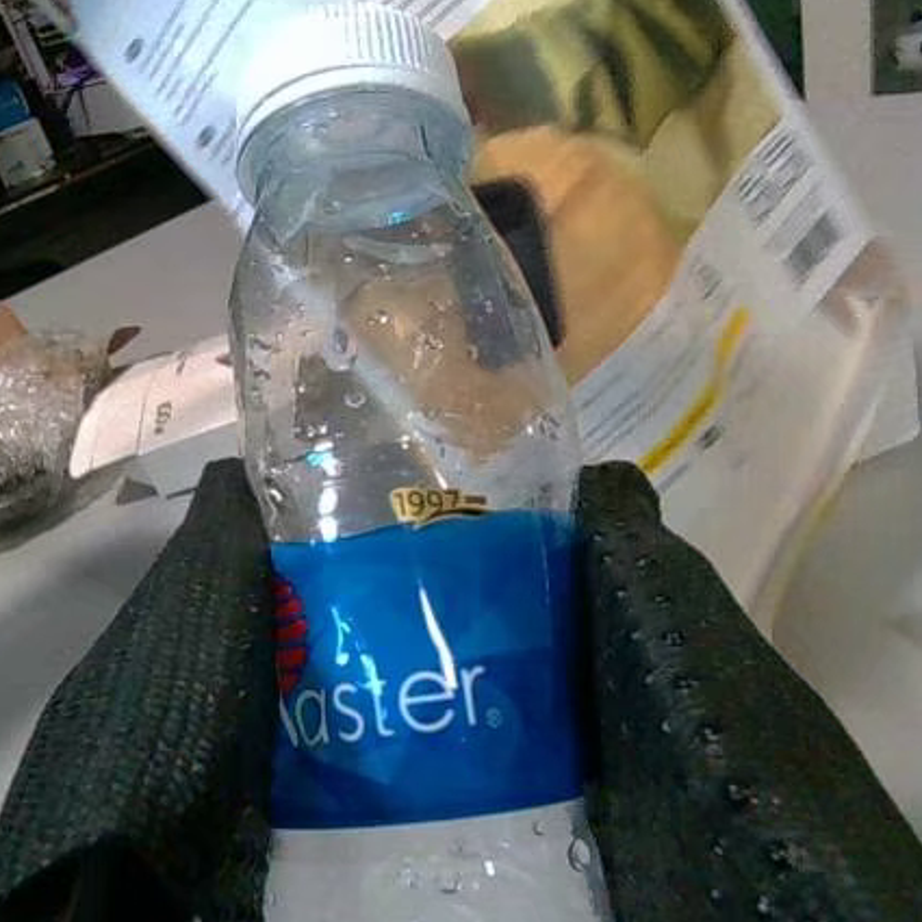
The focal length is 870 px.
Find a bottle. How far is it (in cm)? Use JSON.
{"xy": [413, 447], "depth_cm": 8.0}
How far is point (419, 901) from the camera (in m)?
0.07
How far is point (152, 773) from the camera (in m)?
0.06
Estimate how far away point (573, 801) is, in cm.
7.3
